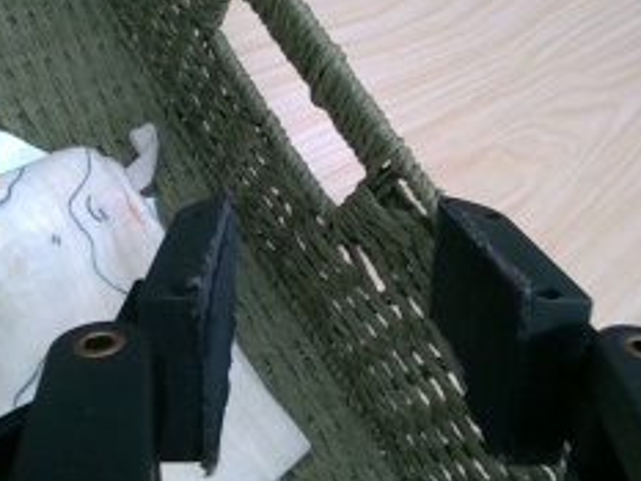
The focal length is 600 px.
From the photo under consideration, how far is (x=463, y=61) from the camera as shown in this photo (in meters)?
0.375

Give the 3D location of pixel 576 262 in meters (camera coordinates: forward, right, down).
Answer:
(0.343, 0.142, 0.012)

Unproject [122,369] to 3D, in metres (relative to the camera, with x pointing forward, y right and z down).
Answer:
(0.065, -0.022, 0.014)

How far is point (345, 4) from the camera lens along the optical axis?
35.7 centimetres

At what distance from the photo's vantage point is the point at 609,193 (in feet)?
1.240

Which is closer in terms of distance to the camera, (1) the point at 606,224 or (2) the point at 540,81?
(1) the point at 606,224

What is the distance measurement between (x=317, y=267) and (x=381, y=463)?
0.087 m

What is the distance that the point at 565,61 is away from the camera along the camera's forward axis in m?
0.418

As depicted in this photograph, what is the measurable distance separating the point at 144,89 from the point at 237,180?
2.85 inches

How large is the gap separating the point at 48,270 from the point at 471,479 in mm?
163

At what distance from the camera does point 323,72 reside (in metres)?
0.170

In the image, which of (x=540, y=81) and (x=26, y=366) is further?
(x=540, y=81)

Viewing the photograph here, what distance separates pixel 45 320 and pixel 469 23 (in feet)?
1.059

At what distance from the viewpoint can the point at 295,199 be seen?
0.216 meters

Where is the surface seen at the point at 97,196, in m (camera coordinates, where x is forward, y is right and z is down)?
(0.222, -0.085, -0.017)

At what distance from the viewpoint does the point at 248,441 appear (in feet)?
0.702

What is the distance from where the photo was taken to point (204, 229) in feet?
0.304

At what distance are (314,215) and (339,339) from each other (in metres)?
0.055

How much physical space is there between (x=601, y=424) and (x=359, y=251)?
132 millimetres

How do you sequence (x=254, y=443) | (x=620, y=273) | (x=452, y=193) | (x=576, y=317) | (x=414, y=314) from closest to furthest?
(x=576, y=317)
(x=414, y=314)
(x=254, y=443)
(x=452, y=193)
(x=620, y=273)

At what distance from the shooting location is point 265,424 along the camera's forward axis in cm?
21.9

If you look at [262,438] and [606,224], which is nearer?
[262,438]

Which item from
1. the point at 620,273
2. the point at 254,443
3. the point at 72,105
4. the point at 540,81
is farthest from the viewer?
the point at 540,81
